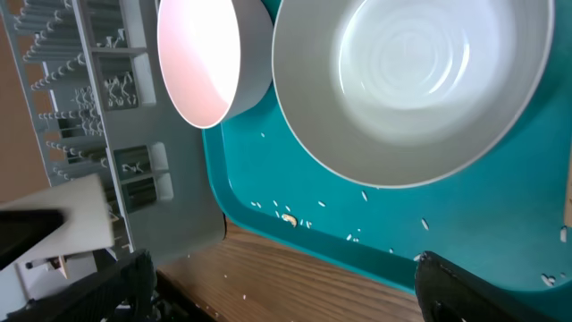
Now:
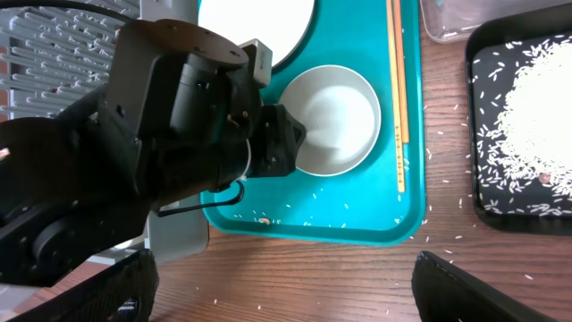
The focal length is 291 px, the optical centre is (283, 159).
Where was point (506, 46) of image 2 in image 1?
out of view
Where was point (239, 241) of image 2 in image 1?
[262, 237]
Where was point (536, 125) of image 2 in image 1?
out of view
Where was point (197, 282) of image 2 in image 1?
[225, 270]
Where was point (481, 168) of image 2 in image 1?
out of view
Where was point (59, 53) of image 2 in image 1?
out of view
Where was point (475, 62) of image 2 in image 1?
out of view
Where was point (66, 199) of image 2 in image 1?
moved
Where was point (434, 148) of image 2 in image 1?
out of view
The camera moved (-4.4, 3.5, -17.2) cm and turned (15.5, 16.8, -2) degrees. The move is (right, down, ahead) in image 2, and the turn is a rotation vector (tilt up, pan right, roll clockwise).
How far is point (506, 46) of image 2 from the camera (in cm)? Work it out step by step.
Same point in image 1: out of view, so can't triangulate
Depth ~ 27.8 cm
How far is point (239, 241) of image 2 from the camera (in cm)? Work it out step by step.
Same point in image 1: (262, 237)
Lens distortion: small
With the camera's turn undone = (262, 237) rotated by (-15.5, -16.8, 2) degrees = (157, 338)
Parallax in y = 338 - 241 = 97 px
Pixels from centre = 338 - 159 = 179 px
Depth = (focal length * move down - pixels from centre * move ahead) / parallax = (291 * 3.5 - 179 * (-17.2)) / 97 = (1018.5 - (-3078.8)) / 97 = 4097.3 / 97 = 42.2 cm
